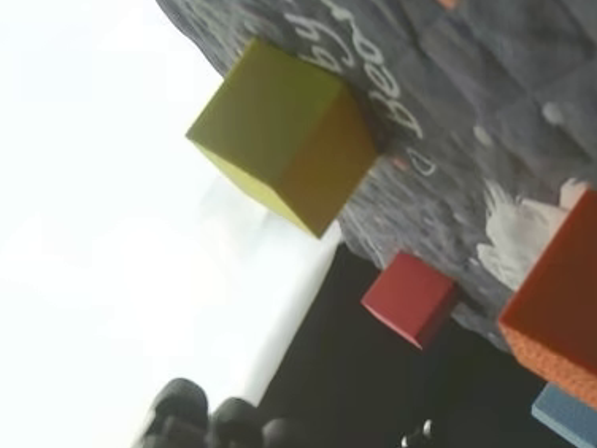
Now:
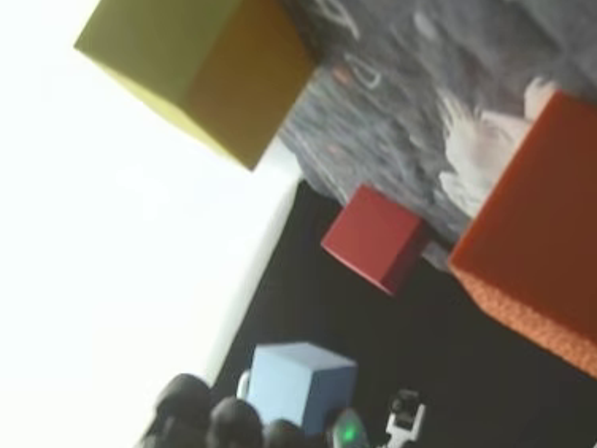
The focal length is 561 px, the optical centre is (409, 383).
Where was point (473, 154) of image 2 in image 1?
[512, 231]
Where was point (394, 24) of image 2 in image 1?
[455, 131]
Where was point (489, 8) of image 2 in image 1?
[539, 129]
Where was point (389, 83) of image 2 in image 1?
[443, 173]
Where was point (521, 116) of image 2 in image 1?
[556, 205]
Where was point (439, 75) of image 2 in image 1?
[488, 170]
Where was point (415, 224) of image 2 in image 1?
[448, 287]
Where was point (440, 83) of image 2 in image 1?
[489, 176]
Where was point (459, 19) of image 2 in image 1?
[513, 133]
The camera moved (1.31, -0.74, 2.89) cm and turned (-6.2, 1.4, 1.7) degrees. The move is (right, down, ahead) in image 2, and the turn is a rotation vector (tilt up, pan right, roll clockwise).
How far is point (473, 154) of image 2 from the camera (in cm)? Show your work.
Same point in image 1: (512, 231)
Lens distortion: small
Without the rotation = (512, 231) rotated by (6.2, -1.4, -1.7) degrees = (496, 161)
Parallax in x = 496 - 473 = 23 px
Pixels from centre = 496 - 409 = 87 px
Depth = (focal length * move right - pixels from centre * move ahead) / parallax = (561 * 1.31 - 87 * 2.89) / 23 = (734.91 - 251.43) / 23 = 483.48 / 23 = 21.0 cm
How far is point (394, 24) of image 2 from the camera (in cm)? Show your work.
Same point in image 1: (455, 131)
Lens distortion: too large to triangulate
Depth ≈ 15.0 cm
